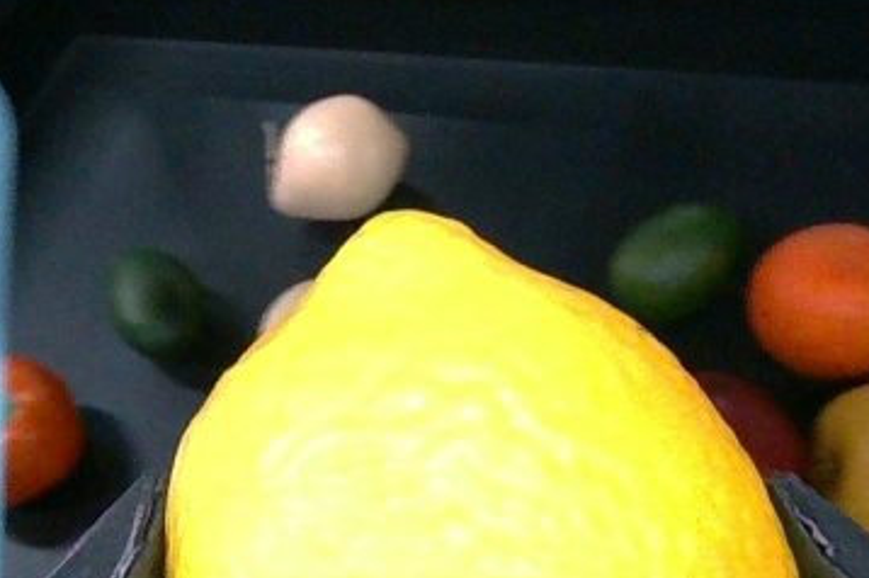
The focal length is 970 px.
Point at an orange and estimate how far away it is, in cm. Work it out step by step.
Location: (836, 290)
Endpoints: (832, 224), (832, 377)
Size in the image = 377 - 224 = 153 px
Actual size ≈ 8.1 cm
Depth = focal length · actual size / size in the image = 970 · 8.1 / 153 = 51.4 cm
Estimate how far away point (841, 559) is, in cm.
8.0
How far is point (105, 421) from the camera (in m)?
0.61
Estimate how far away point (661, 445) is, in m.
0.08
